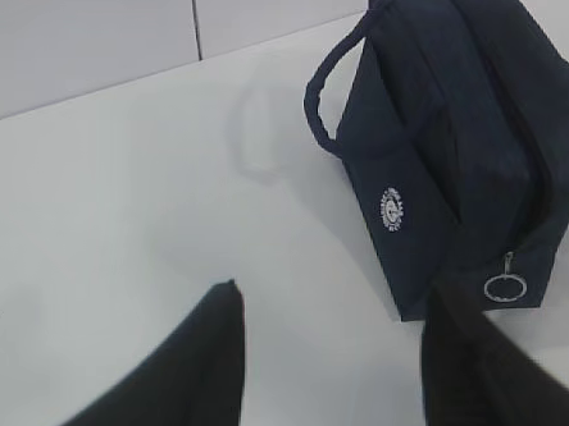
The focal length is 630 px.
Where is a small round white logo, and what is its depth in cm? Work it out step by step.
Position in the image: (392, 210)
Opposite edges: (391, 188), (391, 232)
Apparent span = 232 − 188 = 44 px
Actual span ≈ 3.6 cm
Distance from the camera = focal length × actual span ÷ apparent span = 630 × 3.6 ÷ 44 = 51.5 cm
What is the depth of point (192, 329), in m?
0.097
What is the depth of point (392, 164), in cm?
47.7
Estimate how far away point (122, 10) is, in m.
0.612
